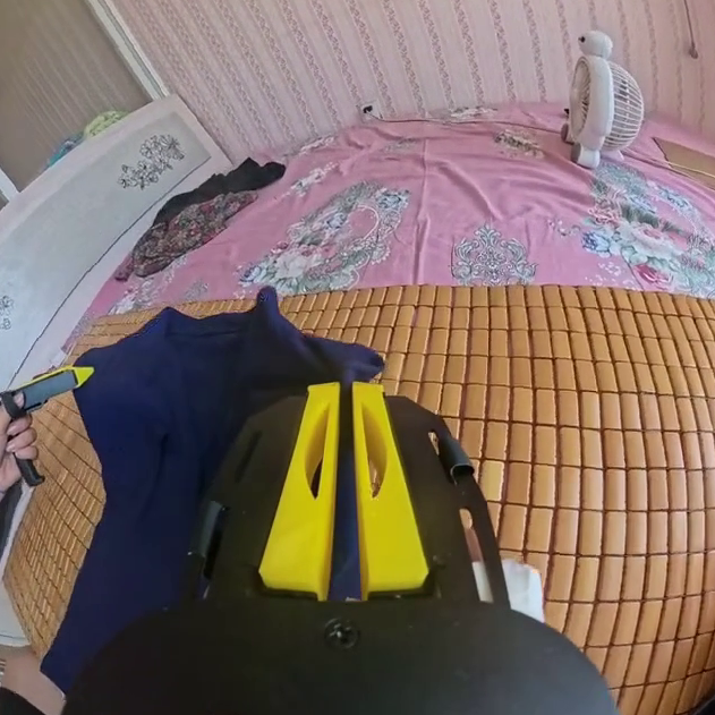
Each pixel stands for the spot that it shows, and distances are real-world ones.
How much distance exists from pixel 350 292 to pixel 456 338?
0.163 m

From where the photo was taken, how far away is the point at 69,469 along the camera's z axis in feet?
1.312

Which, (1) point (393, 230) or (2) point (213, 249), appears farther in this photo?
(2) point (213, 249)

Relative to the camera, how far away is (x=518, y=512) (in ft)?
0.674

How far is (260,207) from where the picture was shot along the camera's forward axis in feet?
2.497

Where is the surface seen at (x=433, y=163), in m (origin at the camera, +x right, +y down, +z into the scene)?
(0.166, -0.422, 0.613)

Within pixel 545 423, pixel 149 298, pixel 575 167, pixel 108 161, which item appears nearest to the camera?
pixel 545 423

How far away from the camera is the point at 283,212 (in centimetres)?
68.9

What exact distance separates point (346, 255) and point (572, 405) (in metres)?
0.379

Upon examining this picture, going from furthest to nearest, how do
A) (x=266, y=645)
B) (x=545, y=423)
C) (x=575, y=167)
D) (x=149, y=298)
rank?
(x=149, y=298) → (x=575, y=167) → (x=545, y=423) → (x=266, y=645)

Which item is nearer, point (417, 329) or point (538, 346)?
point (538, 346)

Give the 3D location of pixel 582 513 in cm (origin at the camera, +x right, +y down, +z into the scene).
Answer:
(17.4, 11.4, 18.7)

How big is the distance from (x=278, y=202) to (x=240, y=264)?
26.0cm

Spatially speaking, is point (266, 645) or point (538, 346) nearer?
point (266, 645)

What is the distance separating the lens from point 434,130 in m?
0.759

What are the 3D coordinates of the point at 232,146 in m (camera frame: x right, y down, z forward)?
(-0.560, -0.983, 1.224)

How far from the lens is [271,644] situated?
0.037 metres

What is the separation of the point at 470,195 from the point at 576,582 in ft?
1.805

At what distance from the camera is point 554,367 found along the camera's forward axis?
26.8 centimetres

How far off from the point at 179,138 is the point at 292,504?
1576mm

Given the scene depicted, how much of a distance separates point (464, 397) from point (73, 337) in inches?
43.03

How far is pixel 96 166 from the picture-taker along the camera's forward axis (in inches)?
30.91

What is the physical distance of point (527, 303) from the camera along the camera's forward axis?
0.323 metres
